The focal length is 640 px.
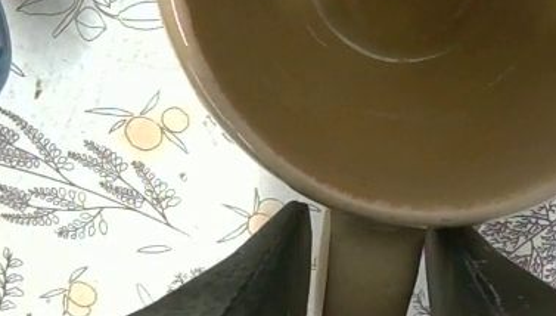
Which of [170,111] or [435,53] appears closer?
[435,53]

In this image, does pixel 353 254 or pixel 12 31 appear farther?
pixel 12 31

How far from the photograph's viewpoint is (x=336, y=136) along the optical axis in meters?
0.119

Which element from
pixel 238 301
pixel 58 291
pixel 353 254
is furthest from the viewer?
pixel 58 291

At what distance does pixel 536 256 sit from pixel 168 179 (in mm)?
121

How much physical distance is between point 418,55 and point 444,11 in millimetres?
13

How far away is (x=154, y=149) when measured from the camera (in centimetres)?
20.6

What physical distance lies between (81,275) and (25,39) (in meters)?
0.077

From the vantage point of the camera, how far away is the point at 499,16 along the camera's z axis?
146 millimetres

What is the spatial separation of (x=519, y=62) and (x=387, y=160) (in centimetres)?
4.2

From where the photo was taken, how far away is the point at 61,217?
0.217 metres

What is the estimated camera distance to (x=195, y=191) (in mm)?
209

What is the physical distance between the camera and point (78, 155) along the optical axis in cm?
21.0

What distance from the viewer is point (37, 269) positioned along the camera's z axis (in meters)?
0.223

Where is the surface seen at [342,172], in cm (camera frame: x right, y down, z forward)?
(1.1, 0.2, 10.8)

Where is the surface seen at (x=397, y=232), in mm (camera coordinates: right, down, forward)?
(25, 15, 132)

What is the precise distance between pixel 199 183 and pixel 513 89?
111mm

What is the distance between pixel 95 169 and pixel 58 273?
1.54 inches

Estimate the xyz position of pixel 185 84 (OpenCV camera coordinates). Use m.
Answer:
(-0.027, -0.022, 0.199)

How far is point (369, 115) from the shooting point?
0.132 meters

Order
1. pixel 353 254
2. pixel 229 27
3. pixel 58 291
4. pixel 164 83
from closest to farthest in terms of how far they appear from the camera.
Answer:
1. pixel 229 27
2. pixel 353 254
3. pixel 164 83
4. pixel 58 291

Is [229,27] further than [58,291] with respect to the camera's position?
No

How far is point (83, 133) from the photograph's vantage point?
8.19 inches
